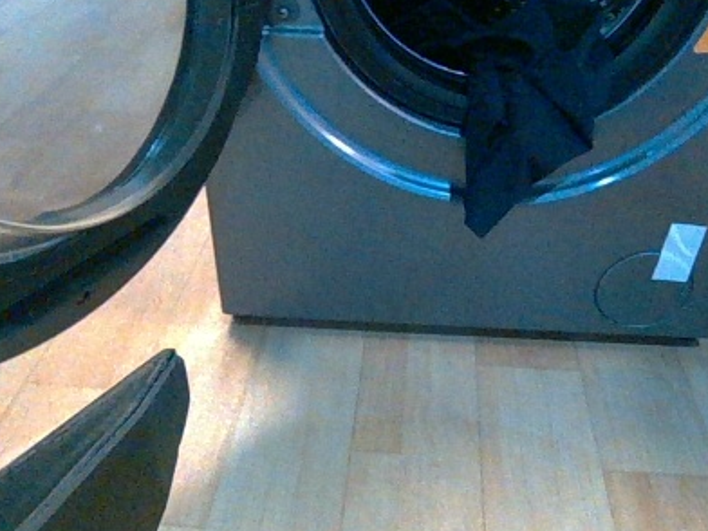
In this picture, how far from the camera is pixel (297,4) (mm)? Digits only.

709

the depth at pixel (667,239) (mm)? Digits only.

834

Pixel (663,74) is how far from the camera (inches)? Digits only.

28.3

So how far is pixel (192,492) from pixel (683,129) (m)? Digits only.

0.646

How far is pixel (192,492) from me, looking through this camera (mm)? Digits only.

764

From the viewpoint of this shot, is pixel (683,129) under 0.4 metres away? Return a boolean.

False

